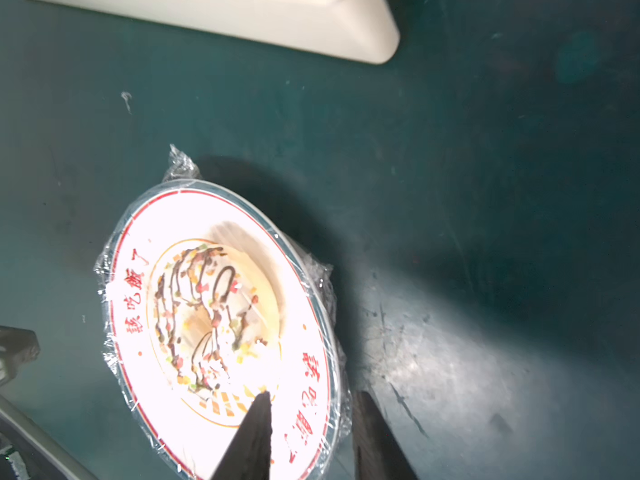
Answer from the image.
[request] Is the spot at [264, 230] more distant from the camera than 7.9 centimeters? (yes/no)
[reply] Yes.
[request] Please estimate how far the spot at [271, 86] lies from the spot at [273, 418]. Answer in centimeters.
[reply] Straight-line distance, the spot at [271, 86] to the spot at [273, 418]: 16.2 centimeters.
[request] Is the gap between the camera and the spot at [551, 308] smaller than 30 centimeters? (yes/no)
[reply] Yes.
